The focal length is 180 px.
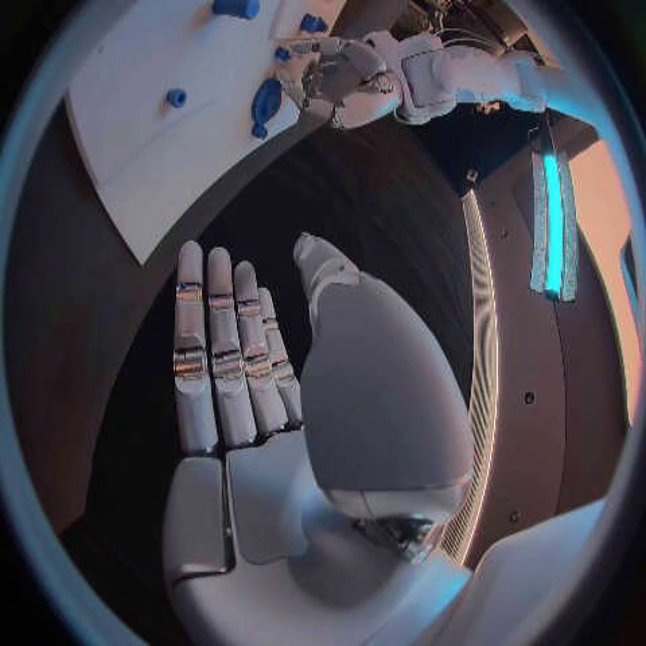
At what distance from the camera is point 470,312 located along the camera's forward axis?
1.485 m

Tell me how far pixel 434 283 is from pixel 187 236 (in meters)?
1.315

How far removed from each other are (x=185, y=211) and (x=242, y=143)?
0.411ft

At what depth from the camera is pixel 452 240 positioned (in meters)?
1.471

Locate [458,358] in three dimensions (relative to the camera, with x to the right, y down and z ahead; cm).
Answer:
(111.8, 23.9, 119.4)

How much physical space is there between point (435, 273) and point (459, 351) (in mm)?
590

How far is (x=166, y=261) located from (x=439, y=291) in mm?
1419

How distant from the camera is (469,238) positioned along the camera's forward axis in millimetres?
1911

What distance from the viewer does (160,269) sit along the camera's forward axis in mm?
214

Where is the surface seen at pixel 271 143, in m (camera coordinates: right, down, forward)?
(-0.111, -0.331, 0.334)

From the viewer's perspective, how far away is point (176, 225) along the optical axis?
209mm

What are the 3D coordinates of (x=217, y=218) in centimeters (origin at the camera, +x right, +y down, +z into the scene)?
(-18.9, -15.3, 28.5)

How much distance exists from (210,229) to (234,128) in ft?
0.488

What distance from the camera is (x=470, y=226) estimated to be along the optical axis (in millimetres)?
1926

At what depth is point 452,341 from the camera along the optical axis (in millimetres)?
1166

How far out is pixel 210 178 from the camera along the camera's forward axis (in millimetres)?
205

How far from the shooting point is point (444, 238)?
4.376ft
